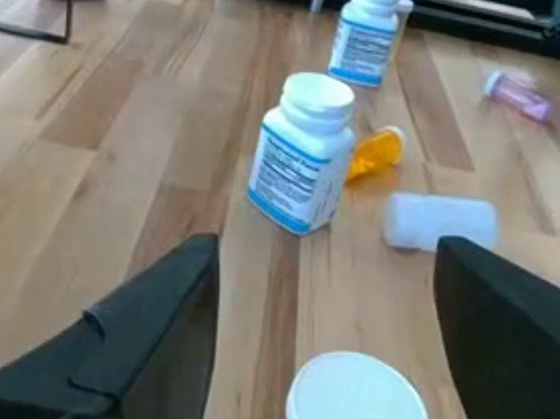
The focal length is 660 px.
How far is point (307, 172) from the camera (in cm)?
36.0
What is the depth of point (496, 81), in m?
0.624
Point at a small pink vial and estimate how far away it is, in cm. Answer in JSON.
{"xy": [510, 91], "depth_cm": 61.2}
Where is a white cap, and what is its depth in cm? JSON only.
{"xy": [353, 403], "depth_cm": 20.5}
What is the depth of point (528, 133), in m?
0.568
